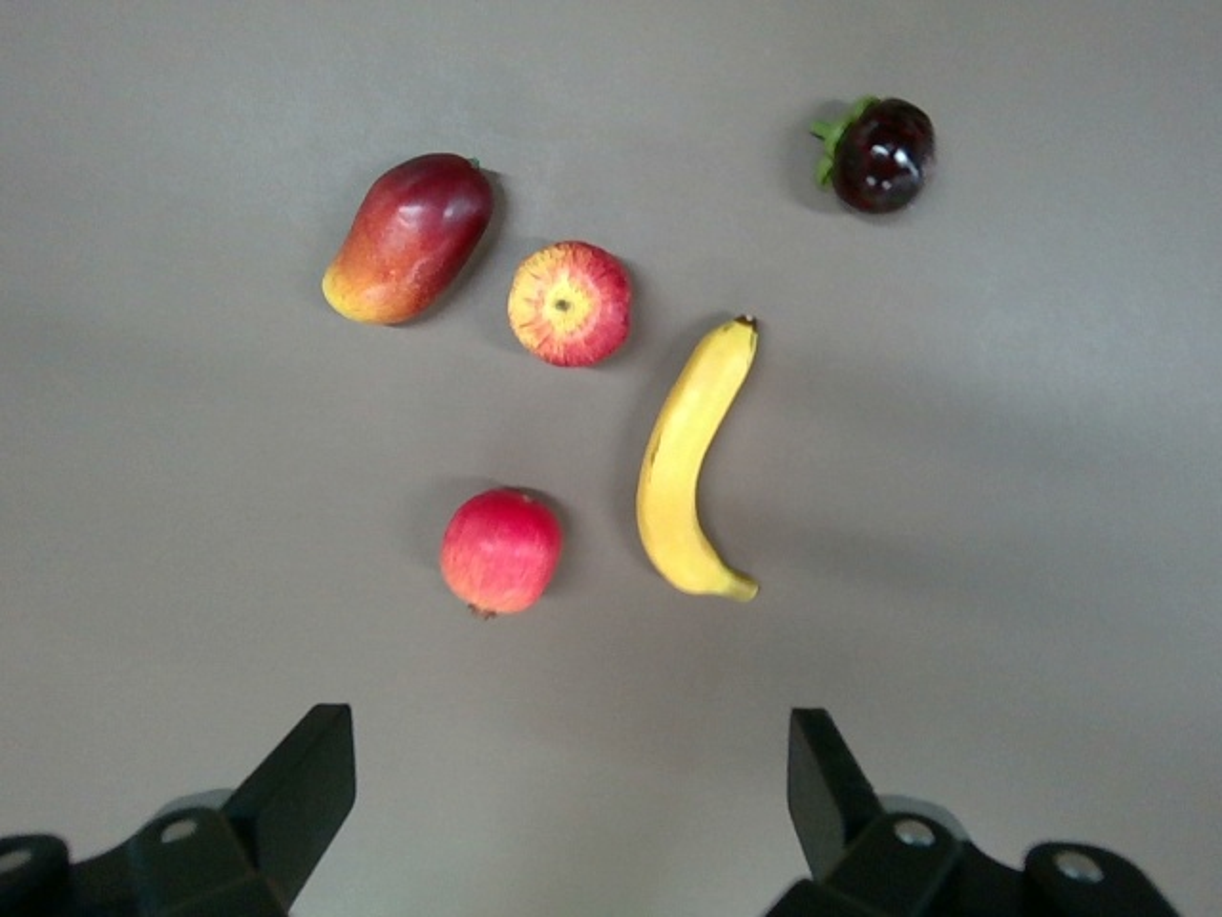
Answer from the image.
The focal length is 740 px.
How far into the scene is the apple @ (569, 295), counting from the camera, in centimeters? Approximately 41.8 centimeters.
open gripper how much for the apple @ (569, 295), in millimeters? Approximately 70 millimeters.
